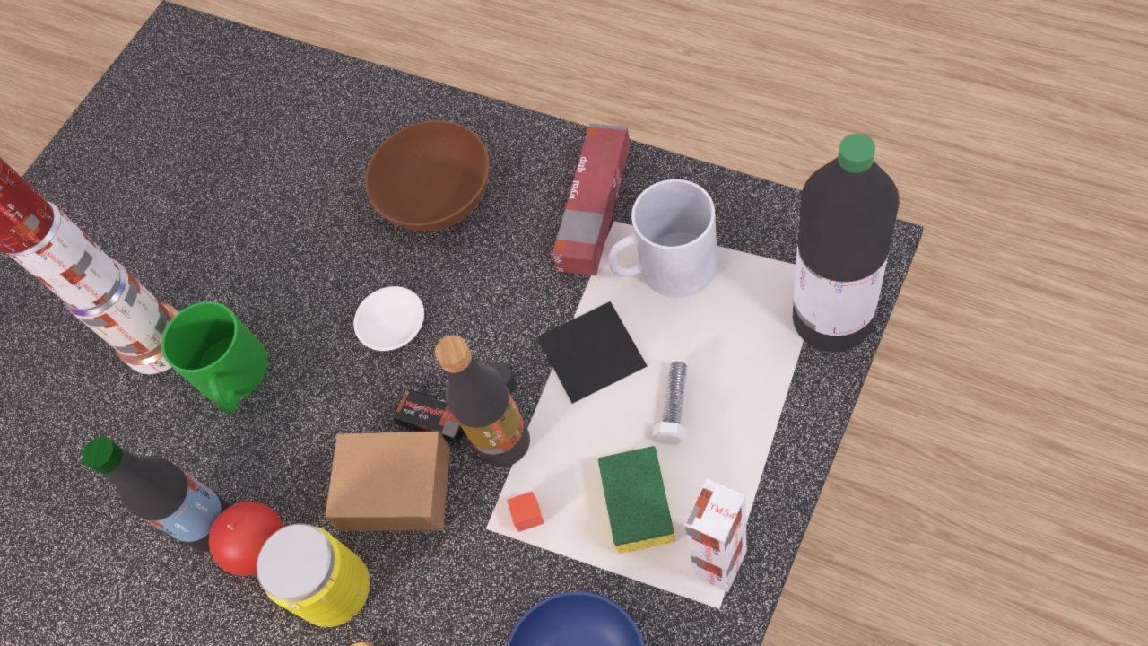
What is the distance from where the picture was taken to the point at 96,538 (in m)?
1.180

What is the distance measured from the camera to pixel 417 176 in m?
1.339

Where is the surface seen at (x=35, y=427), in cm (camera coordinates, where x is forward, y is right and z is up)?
(126.0, -64.6, -12.5)

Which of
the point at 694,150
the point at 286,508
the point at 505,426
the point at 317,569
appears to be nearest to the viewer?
the point at 317,569

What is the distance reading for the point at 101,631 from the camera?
1.129 meters

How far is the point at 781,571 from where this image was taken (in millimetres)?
1051

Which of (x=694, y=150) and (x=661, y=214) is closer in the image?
(x=661, y=214)

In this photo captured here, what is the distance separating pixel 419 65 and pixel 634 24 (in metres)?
0.503

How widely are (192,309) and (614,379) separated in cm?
49.1

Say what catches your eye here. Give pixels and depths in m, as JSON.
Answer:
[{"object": "can", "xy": [127, 317], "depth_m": 1.178}]

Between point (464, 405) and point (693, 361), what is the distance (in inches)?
11.38

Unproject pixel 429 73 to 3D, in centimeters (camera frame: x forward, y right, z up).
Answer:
(240.9, -33.2, 57.3)

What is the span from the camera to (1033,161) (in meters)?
2.066

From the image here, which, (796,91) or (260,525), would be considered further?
(796,91)

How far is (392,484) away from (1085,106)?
5.543ft

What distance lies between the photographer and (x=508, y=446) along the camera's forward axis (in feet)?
3.620

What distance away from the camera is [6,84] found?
102.31 inches

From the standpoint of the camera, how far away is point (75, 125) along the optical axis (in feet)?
4.859
